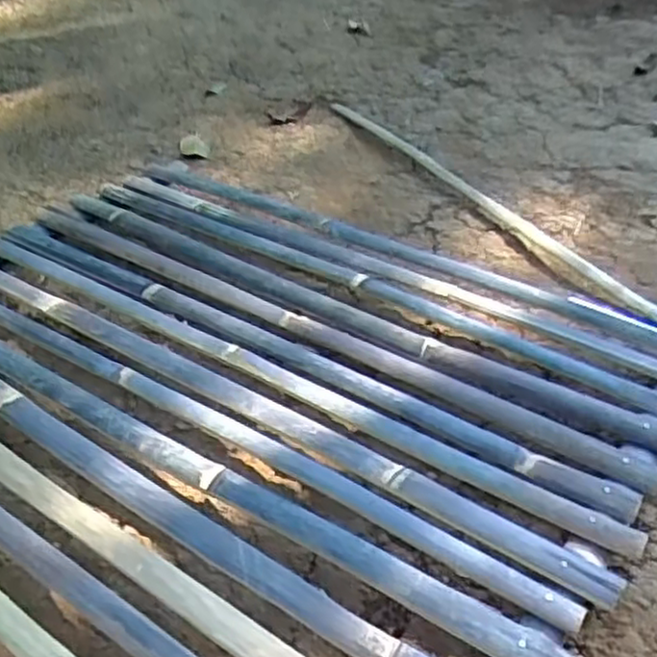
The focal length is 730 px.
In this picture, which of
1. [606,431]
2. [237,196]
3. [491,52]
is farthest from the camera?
[491,52]

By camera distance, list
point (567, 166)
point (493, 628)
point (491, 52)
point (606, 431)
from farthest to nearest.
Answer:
1. point (491, 52)
2. point (567, 166)
3. point (606, 431)
4. point (493, 628)

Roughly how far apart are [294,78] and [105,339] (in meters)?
1.084

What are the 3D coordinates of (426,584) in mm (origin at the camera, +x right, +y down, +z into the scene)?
(79, 205, 586)

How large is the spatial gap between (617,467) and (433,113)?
3.333 feet

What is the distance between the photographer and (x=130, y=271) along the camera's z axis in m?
0.988

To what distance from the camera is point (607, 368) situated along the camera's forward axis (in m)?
0.810

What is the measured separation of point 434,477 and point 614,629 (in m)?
0.191

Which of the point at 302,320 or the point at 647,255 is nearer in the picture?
the point at 302,320

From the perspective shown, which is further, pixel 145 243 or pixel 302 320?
pixel 145 243

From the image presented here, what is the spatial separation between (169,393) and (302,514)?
21.0 centimetres

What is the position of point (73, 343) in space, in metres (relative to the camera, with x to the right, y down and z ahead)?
(-0.295, 0.018, 0.839)

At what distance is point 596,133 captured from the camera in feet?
4.711

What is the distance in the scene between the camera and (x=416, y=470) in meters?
0.685

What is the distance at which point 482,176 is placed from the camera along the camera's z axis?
4.166 ft

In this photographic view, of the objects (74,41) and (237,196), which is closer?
(237,196)

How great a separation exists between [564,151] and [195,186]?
67.6 centimetres

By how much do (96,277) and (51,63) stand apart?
1.040 m

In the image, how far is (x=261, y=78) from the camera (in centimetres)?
174.3

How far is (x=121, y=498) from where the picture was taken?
2.168 ft

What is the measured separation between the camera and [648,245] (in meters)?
1.093

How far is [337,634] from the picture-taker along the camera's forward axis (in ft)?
1.825

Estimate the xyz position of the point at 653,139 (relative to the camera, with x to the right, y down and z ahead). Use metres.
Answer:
(0.609, -0.353, 1.391)
